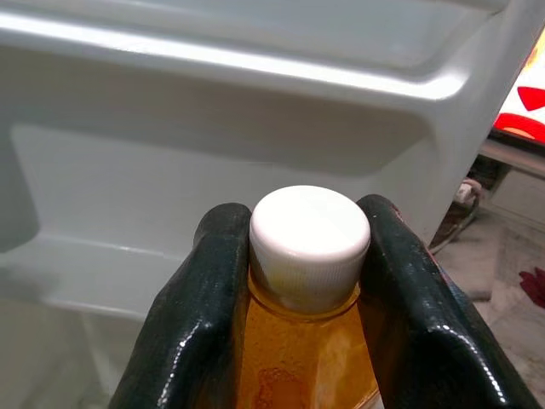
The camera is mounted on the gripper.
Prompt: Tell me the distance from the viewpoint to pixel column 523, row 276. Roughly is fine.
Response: It's about 129 cm away.

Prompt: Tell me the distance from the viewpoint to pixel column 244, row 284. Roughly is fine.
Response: It's about 7 cm away.

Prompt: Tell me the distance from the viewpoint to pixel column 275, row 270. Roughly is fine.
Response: It's about 7 cm away.

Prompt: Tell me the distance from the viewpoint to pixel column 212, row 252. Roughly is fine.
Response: It's about 7 cm away.

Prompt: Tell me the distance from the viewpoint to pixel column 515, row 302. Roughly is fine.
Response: It's about 117 cm away.

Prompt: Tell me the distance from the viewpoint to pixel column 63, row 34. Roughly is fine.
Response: It's about 17 cm away.

